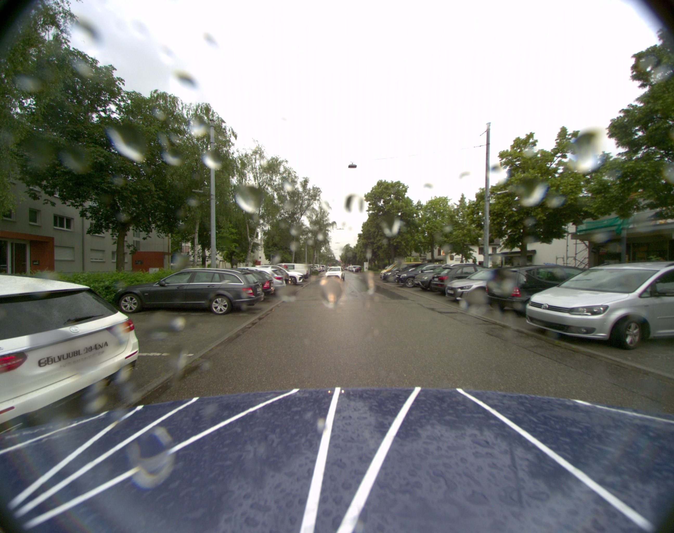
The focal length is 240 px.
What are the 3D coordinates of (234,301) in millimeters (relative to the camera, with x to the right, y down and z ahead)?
(-3233, 1010, 7407)

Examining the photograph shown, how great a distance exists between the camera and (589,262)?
1908 centimetres

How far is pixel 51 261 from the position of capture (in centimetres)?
1561

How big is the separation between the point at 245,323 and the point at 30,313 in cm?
503

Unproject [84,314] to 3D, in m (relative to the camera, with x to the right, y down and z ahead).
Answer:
(-2.82, 0.50, 2.63)

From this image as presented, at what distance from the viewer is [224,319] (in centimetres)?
750

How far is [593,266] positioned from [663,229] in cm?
567

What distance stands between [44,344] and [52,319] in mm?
293

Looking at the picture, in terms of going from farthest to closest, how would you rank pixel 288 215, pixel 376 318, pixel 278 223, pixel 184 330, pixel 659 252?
1. pixel 288 215
2. pixel 278 223
3. pixel 659 252
4. pixel 376 318
5. pixel 184 330

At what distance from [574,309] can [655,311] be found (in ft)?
3.87

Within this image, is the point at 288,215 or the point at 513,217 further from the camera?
the point at 288,215

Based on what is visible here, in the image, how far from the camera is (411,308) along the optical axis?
9.55 m

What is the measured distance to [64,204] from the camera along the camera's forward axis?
1713 centimetres

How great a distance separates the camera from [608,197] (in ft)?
35.1

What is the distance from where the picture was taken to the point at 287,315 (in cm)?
836

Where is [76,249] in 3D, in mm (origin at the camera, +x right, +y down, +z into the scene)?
(-24055, -1818, 21757)

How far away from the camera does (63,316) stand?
2.45 m

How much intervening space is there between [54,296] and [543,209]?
24.2 m

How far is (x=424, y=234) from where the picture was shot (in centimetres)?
3788

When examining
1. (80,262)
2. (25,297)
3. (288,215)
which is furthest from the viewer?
(288,215)

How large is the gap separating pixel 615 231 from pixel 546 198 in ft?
20.3

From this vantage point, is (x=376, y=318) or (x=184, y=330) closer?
(x=184, y=330)

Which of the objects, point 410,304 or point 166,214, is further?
point 166,214
